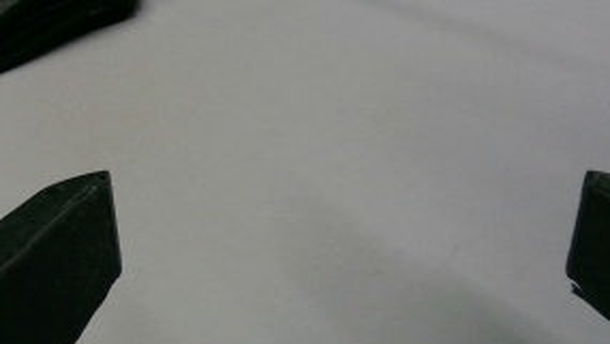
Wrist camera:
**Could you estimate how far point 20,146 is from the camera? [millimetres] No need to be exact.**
Approximately 226 millimeters

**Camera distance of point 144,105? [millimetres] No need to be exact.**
Approximately 223 millimeters

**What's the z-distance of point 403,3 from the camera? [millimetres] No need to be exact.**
Approximately 225 millimeters

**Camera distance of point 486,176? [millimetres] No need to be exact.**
Approximately 158 millimeters

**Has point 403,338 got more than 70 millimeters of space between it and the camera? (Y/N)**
Y

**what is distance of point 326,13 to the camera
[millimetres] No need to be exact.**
Approximately 234 millimeters

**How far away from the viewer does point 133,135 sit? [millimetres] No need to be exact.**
Approximately 211 millimeters

